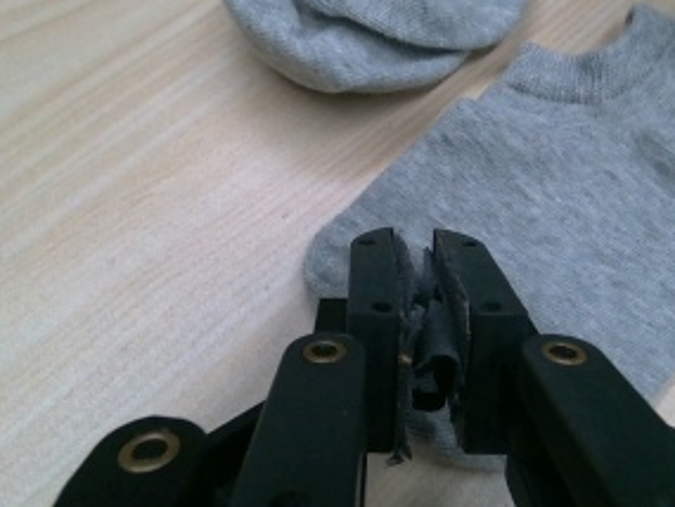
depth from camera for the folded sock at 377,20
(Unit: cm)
About 14 centimetres.
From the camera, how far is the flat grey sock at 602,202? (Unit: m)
I'd estimate 0.12 metres.
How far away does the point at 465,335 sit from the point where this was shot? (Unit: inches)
3 inches, roughly.
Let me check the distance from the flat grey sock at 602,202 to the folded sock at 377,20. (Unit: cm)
roughly 8 centimetres
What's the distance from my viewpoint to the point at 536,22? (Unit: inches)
Its depth is about 6 inches.
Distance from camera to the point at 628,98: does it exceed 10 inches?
nope
